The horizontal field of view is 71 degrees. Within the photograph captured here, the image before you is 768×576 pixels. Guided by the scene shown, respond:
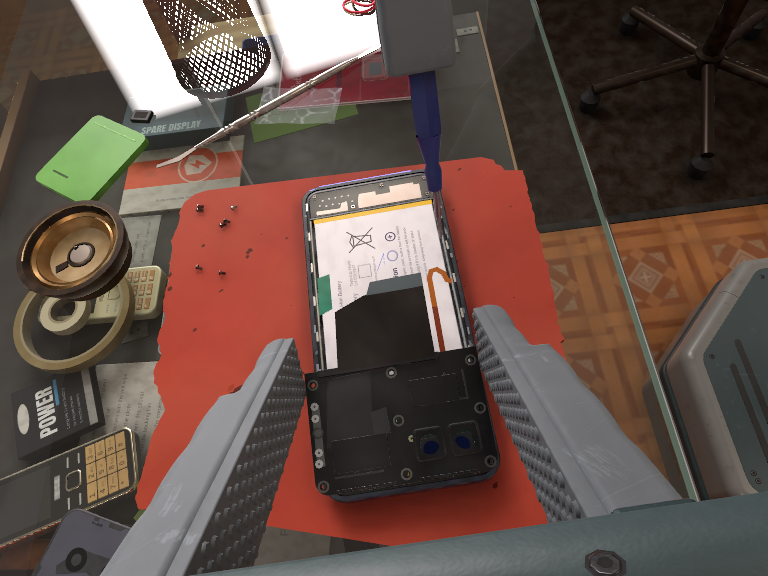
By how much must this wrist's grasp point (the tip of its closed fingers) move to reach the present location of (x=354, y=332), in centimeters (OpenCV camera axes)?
(-1.3, -0.7, 0.4)

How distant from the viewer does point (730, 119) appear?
4.640ft

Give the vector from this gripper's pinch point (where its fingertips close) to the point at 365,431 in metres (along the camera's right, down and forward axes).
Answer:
(-0.008, 0.029, -0.007)

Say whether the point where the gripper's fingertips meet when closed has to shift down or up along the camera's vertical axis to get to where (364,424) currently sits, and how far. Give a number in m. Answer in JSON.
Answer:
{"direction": "down", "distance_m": 0.026}

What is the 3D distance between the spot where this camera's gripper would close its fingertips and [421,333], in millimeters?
15

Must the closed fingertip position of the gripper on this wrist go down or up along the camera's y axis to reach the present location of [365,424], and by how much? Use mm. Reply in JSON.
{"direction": "down", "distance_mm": 26}

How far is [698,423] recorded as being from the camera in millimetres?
880

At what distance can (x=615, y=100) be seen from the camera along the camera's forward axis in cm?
148.5

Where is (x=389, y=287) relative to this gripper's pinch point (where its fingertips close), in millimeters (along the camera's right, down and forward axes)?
(1, -25, 8)

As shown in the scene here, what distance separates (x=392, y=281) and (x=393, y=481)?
75 mm

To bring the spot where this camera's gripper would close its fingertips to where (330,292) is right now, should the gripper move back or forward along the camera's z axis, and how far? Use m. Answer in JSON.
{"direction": "forward", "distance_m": 0.061}

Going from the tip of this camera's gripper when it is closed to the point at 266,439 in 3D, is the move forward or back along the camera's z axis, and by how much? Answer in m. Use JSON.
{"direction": "back", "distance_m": 0.057}

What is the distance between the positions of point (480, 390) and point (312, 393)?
6.4 centimetres

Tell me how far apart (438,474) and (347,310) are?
0.070m

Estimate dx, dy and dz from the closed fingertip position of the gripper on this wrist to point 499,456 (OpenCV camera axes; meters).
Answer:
(0.047, 0.046, 0.018)

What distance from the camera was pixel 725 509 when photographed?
0.070 m

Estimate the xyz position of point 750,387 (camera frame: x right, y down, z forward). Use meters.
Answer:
(0.588, 0.160, 0.867)

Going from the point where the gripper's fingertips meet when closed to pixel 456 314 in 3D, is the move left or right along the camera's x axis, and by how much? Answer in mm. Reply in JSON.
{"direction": "right", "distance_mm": 33}

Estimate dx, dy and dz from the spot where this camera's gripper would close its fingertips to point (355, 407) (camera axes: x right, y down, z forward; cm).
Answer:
(-1.2, 2.1, -0.4)

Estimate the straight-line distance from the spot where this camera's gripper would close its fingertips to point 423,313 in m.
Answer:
0.020
